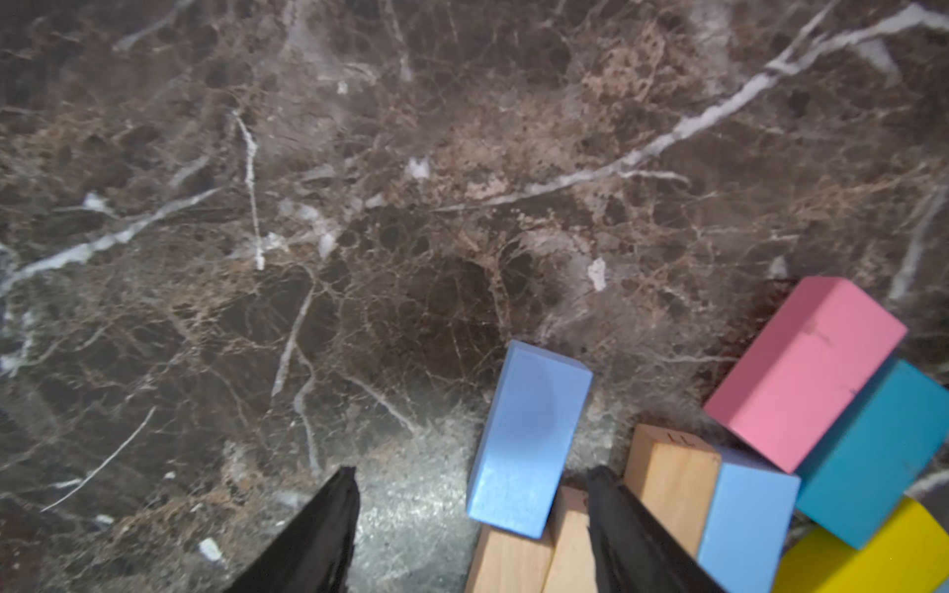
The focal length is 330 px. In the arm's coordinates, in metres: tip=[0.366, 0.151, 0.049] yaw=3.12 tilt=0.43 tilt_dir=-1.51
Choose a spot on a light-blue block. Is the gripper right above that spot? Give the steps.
Light-blue block: pixel (528, 442)
Going straight down, the gripper lands at: (475, 441)
Gap right in the image ~ 0.019 m
Gap up in the image ~ 0.001 m
Image right, in the arm's axes = (cos(yaw), sin(yaw)) = (cos(3.12), sin(3.12)) = (-1.000, 0.022)
Image up, in the arm's axes = (-sin(yaw), cos(yaw)) = (-0.022, -1.000)
Move = gap right * image right + gap up * image up = 0.019 * (-1.000, 0.022) + 0.001 * (-0.022, -1.000) = (-0.019, -0.001) m
New position = tip + move = (0.366, 0.151) + (-0.019, -0.001) = (0.347, 0.150) m
Distance to move = sqrt((-0.019)**2 + (-0.001)**2) = 0.019 m
Lined up (within 0.02 m)? 0.019 < 0.02, so yes
